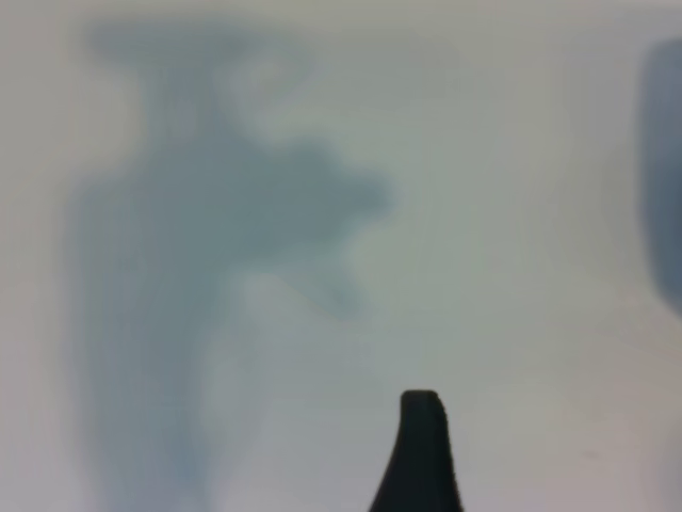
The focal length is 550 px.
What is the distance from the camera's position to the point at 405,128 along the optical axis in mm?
308

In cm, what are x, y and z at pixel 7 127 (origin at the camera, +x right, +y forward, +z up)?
(-18.4, 30.0, 6.2)

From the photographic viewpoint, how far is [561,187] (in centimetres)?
30.8

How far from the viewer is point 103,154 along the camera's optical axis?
0.986ft

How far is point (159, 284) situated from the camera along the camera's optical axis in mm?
294

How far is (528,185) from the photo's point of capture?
1.007 feet

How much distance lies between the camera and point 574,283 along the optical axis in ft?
0.99

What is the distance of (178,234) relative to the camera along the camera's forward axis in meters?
0.30

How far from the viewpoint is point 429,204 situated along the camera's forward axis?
0.30 m

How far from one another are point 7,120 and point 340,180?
7.20 inches

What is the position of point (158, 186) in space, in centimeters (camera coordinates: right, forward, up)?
(-10.3, 29.9, 3.0)

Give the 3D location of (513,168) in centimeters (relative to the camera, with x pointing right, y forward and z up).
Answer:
(9.2, 30.8, 4.1)

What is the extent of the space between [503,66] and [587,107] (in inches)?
2.08

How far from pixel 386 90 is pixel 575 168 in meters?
0.12

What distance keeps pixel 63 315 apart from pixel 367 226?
16.7cm

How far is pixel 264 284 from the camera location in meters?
0.29

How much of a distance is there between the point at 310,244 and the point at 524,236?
11.8cm

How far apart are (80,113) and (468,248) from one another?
8.83 inches
